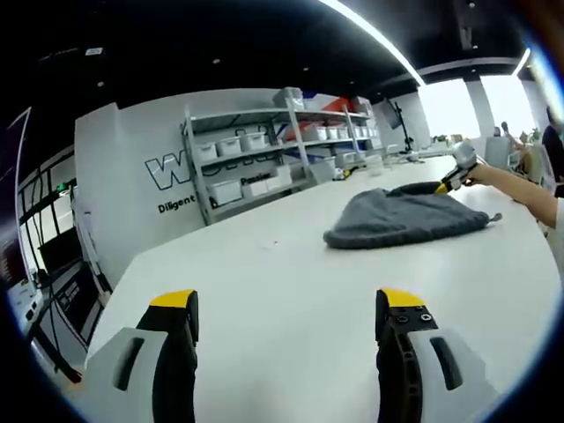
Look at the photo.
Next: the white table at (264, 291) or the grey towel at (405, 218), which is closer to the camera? The white table is in front.
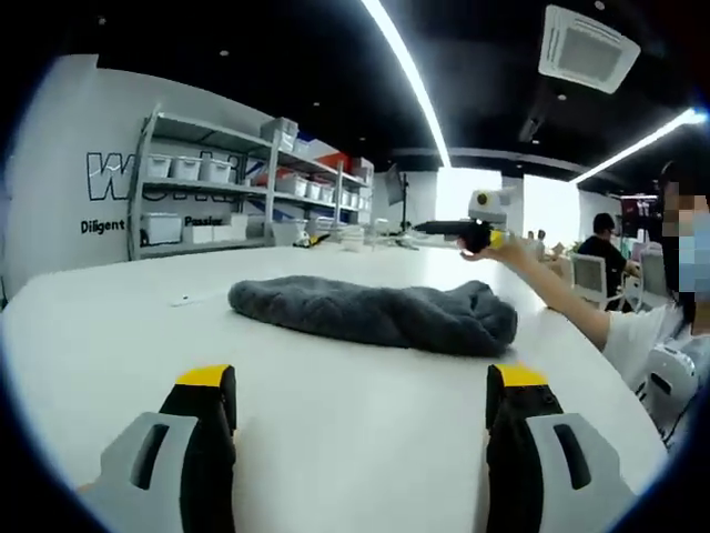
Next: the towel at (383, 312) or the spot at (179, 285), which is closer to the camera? The towel at (383, 312) is in front.
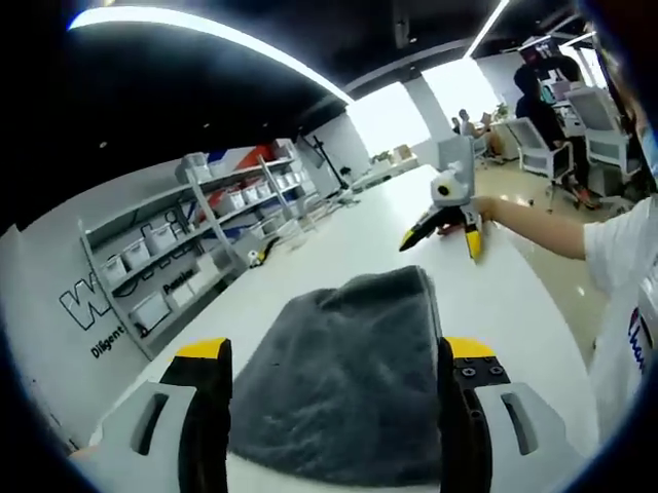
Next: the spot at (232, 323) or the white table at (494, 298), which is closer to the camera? The white table at (494, 298) is in front.
